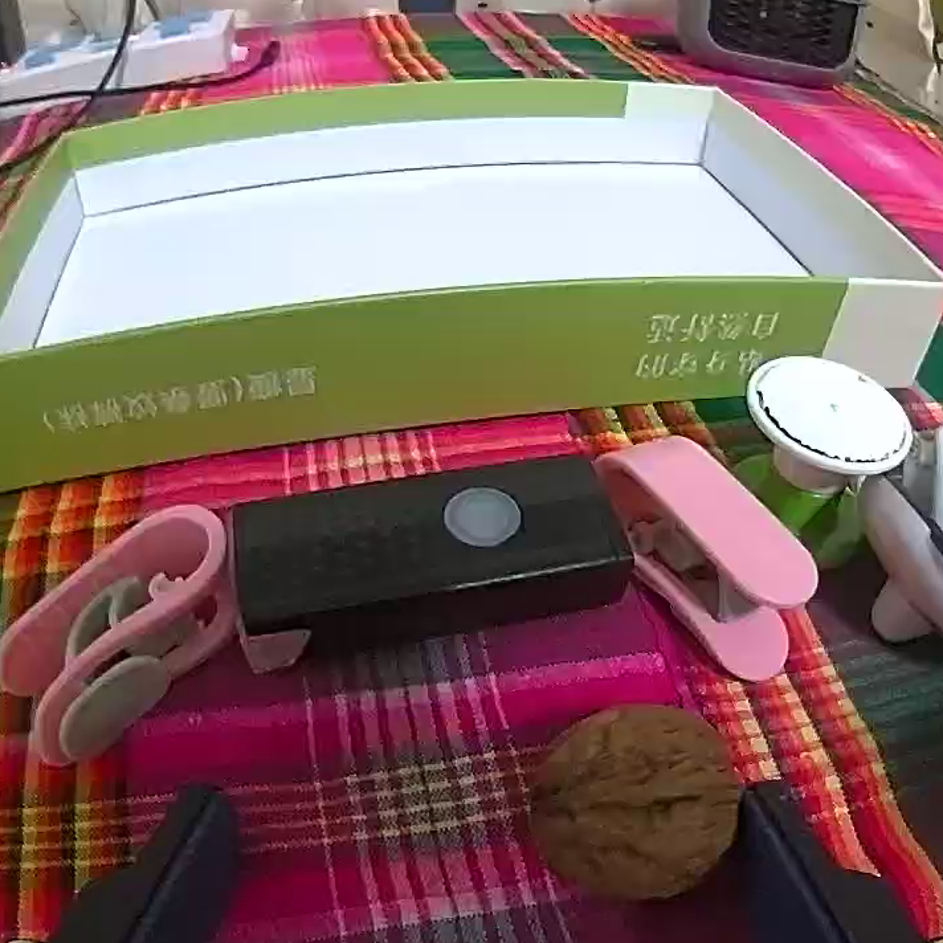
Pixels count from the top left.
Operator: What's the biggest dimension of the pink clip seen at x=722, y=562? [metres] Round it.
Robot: 0.05 metres
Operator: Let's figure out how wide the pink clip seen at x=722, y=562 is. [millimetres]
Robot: 25 millimetres
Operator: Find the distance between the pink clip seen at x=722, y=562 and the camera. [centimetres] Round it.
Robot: 13 centimetres
